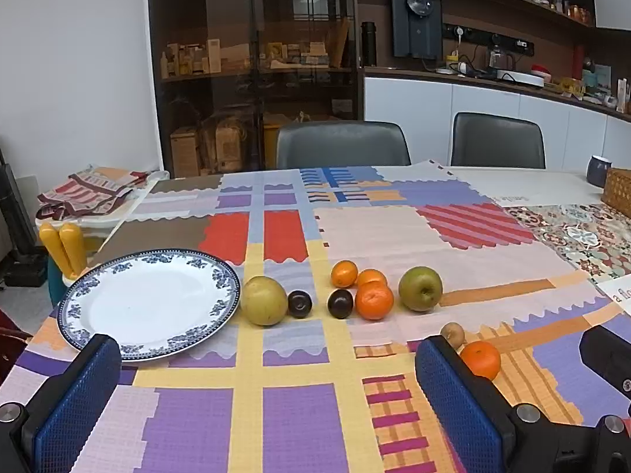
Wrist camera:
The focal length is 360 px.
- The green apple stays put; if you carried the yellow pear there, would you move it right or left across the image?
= right
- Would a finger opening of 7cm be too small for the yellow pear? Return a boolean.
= false
